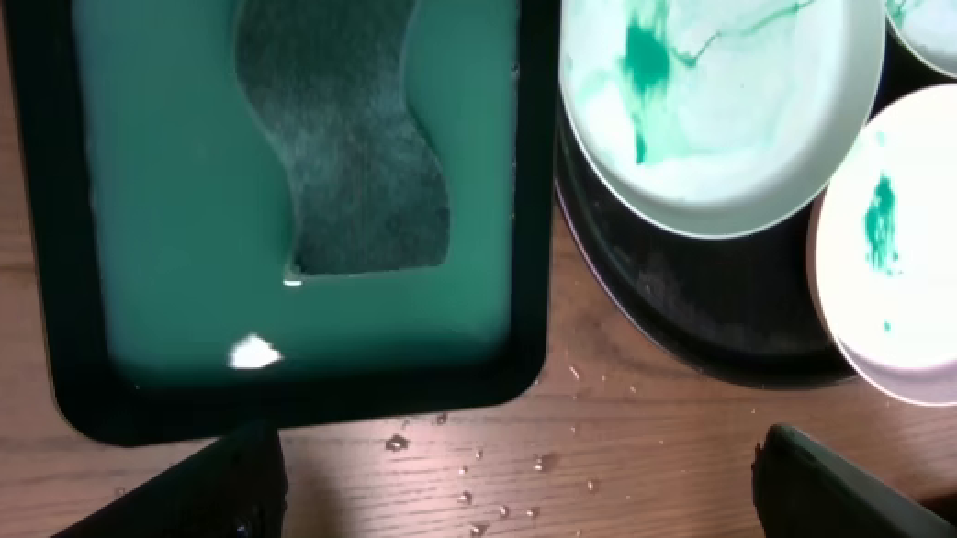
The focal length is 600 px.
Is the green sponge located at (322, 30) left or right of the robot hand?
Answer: Left.
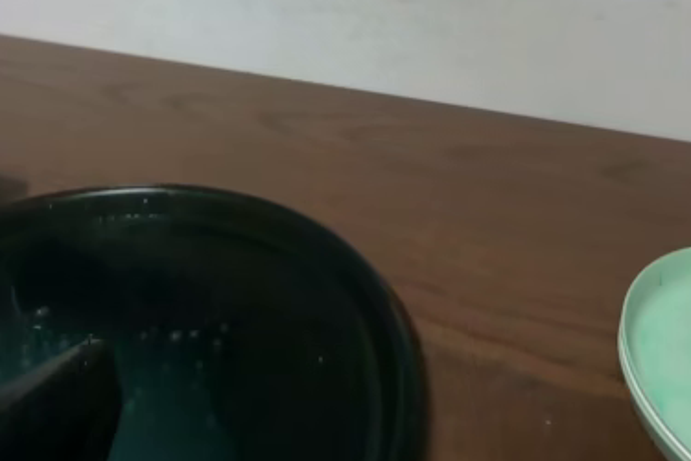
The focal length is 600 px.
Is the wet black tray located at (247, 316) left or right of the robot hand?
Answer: Left.
